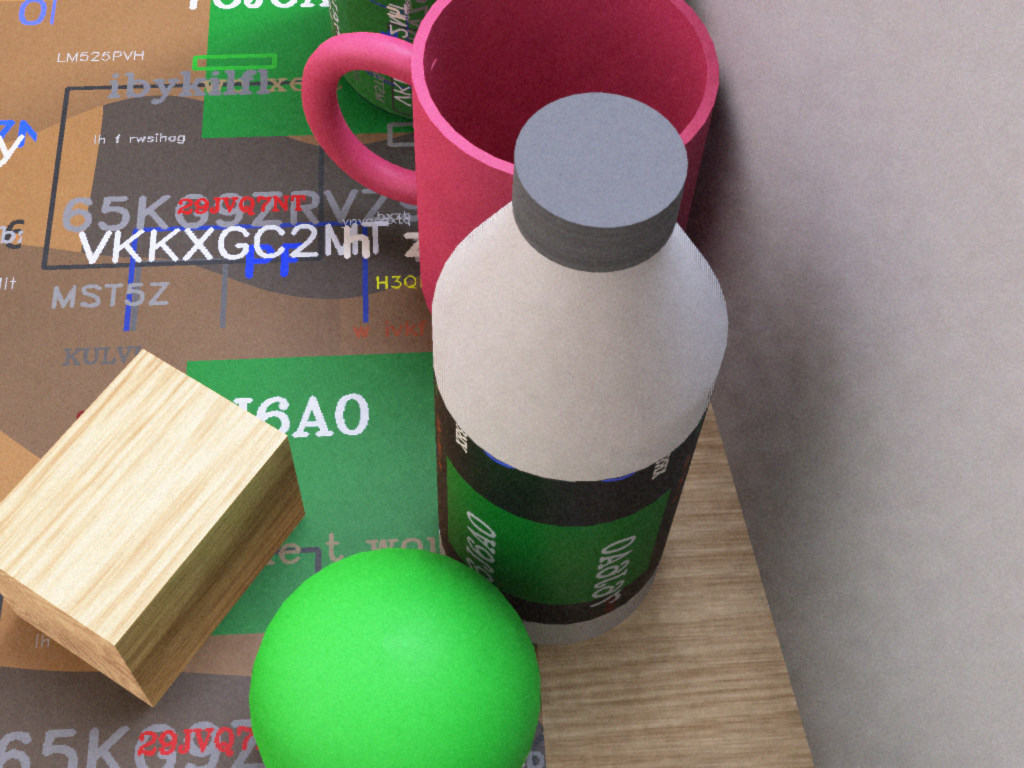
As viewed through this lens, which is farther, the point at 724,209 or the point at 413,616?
the point at 724,209

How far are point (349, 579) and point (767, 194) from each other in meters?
0.13

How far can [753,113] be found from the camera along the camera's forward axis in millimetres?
324

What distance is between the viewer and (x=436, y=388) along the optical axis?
0.29m

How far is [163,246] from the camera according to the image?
16.56 inches

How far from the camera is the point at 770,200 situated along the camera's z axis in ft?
1.05

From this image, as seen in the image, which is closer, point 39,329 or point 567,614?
point 567,614

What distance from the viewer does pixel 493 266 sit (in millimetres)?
258

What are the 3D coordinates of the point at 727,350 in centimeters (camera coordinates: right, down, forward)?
(5.8, -0.9, 37.4)

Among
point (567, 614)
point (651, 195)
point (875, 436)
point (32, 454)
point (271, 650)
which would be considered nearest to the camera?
point (651, 195)

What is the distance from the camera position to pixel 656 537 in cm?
32.4

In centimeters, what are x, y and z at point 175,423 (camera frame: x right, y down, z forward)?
(-8.3, 1.0, 33.8)

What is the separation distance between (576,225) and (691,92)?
146 millimetres

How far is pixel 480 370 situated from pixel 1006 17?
11.3 cm

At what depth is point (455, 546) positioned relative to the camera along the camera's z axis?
0.34m

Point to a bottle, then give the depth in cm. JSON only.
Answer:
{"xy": [574, 368], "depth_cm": 25.5}

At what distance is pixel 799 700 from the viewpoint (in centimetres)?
35.0
